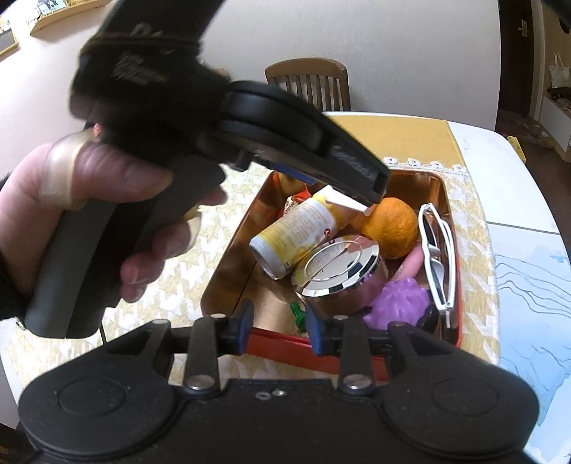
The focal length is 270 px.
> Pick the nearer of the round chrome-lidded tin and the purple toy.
purple toy
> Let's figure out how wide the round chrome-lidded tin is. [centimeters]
6.8
